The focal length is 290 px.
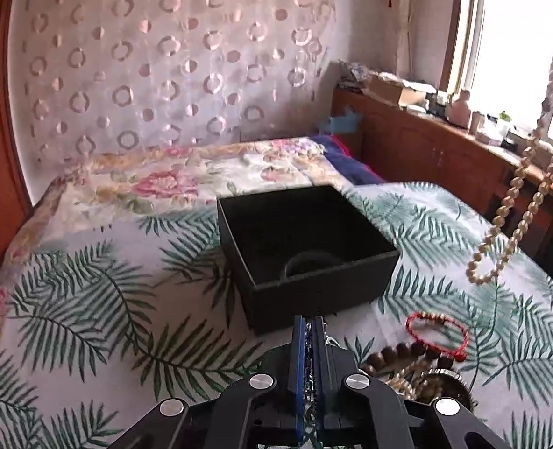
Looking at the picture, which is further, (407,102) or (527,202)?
(407,102)

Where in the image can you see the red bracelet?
[437,333]

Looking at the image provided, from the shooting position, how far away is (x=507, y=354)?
185mm

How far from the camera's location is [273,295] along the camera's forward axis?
19.0 cm

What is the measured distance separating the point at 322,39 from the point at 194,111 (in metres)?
1.089

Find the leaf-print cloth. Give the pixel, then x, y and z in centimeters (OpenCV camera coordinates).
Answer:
(89,309), at (-17.9, 7.4, 22.1)

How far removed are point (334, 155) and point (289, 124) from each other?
3.060 feet

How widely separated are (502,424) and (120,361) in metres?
0.310

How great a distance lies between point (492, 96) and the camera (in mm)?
1356

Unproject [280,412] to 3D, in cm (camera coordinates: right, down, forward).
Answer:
(0.0, 5.1, 6.6)

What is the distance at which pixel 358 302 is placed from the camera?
238 millimetres

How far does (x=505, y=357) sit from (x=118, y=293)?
14.76 inches

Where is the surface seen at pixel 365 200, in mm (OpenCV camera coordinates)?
(130, -37, 409)

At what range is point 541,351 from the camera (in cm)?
18.0

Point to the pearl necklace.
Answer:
(519,211)

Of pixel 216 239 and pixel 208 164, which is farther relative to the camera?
pixel 208 164

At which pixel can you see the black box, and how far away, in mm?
(309, 258), 283 mm

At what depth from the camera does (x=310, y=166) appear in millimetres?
1233

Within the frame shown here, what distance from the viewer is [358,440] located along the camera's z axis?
58 millimetres

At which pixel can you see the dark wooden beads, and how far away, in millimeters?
(402, 354), 191 millimeters

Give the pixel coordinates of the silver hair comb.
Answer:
[308,384]

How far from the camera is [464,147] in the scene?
1187 millimetres

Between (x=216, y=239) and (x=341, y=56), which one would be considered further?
(x=341, y=56)
